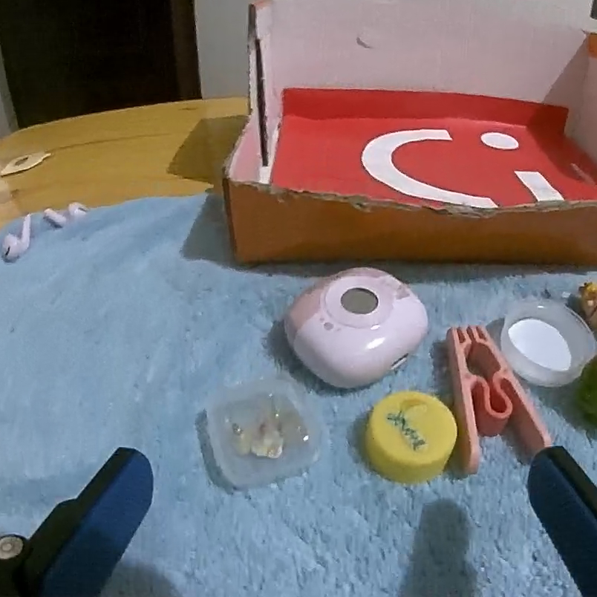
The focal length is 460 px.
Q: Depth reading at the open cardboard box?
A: ~0.189 meters
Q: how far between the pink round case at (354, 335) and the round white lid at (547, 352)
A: ~0.077 meters
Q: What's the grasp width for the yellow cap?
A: ~0.028 meters
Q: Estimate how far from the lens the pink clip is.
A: ~0.140 meters
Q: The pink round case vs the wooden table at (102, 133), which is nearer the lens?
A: the pink round case
